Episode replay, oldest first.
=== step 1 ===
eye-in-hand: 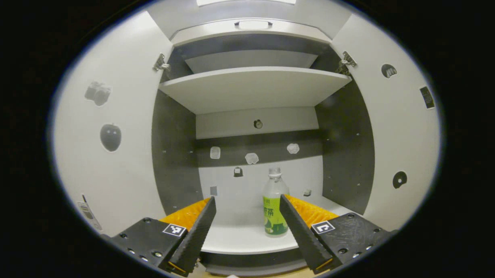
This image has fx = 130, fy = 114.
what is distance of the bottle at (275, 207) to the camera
22.4 centimetres.
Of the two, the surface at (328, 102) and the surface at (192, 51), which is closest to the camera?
The surface at (192, 51).
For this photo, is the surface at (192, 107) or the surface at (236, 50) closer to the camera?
The surface at (236, 50).
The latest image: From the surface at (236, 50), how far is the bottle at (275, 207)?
46.6 centimetres.
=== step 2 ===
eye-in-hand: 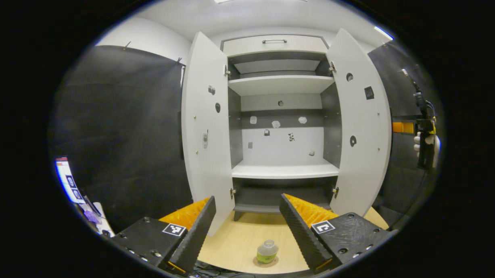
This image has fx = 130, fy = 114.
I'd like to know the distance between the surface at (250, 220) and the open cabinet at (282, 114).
68.1 centimetres.
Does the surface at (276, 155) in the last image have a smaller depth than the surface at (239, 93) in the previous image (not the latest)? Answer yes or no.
No.
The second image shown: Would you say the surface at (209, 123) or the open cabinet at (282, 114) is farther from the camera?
The open cabinet at (282, 114).
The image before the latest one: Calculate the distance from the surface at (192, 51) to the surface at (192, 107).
20.7 centimetres.
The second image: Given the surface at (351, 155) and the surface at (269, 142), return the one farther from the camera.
The surface at (269, 142).
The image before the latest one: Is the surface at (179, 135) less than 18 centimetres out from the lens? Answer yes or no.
No.
